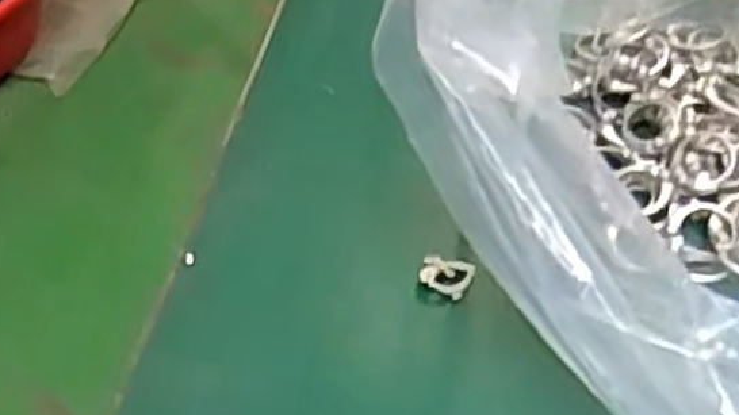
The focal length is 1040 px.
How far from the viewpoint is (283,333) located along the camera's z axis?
0.346 metres

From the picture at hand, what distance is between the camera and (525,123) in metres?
0.255

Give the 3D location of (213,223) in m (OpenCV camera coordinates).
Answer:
(-0.055, 0.006, 0.365)

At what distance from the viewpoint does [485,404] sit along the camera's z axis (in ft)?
1.091

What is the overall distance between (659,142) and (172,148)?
0.930 meters

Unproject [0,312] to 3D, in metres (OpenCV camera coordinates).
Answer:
(-0.410, 0.119, 1.129)

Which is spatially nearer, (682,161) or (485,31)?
(485,31)

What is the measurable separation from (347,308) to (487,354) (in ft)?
0.155

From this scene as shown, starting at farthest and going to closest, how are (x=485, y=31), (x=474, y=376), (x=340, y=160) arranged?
1. (x=340, y=160)
2. (x=474, y=376)
3. (x=485, y=31)

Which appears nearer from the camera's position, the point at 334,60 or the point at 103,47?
the point at 334,60

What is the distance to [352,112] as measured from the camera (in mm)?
391

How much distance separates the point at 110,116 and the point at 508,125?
112.8 centimetres

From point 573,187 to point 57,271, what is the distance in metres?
0.984

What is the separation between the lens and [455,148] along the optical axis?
0.265 meters

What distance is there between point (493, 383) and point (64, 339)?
33.43 inches

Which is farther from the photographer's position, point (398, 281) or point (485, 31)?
point (398, 281)

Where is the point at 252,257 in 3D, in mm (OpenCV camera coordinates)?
(-41, 17, 360)

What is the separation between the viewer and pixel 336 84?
0.398 meters

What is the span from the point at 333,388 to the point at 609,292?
10.4cm

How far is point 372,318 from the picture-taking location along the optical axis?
0.349 metres

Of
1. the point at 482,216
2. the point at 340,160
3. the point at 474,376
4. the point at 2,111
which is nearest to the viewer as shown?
the point at 482,216

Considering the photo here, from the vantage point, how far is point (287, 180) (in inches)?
14.78

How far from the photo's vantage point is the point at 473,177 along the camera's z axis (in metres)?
0.267
